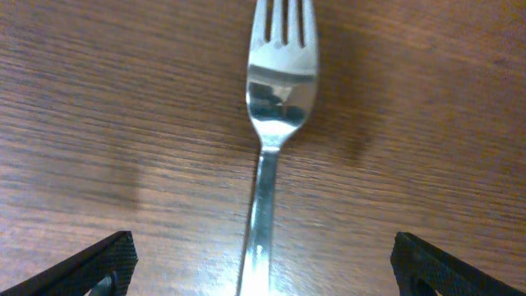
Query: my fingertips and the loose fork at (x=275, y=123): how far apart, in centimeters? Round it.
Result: About 4cm
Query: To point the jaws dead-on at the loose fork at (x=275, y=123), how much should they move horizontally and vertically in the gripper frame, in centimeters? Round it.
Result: 1cm to the right, 4cm up
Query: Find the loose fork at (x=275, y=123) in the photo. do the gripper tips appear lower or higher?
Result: Lower
